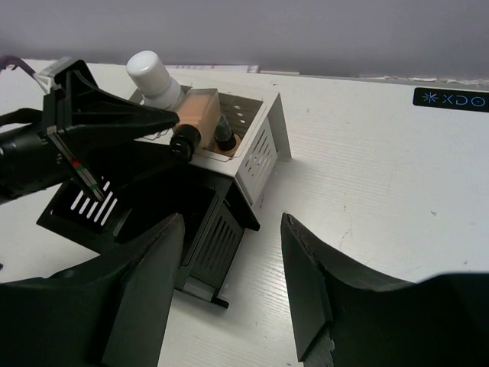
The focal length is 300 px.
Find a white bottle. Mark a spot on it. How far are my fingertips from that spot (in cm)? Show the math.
Where the fingertips would meet: pixel (232, 221), depth ≈ 14.9 cm
White bottle: pixel (152, 76), depth ≈ 29.8 cm
Ahead = object depth − fingertip depth = 29.8 − 14.9 = 14.9 cm
Right of the fingertips ≈ -8.6 cm
Down from the fingertips ≈ -12.8 cm
Total distance = √(ahead² + right² + down²) = √(14.9² + (-8.6)² + (-12.8)²) = 21.4 cm
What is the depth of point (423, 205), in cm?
35.0
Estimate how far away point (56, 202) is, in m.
0.315
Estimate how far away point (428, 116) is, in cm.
40.0
